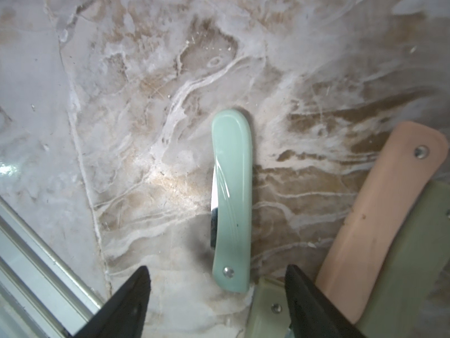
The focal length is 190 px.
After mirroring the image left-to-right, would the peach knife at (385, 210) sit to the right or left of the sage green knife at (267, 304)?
left
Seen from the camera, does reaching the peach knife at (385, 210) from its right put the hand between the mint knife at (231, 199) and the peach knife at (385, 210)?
no
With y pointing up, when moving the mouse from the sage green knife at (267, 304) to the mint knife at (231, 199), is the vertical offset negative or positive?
positive
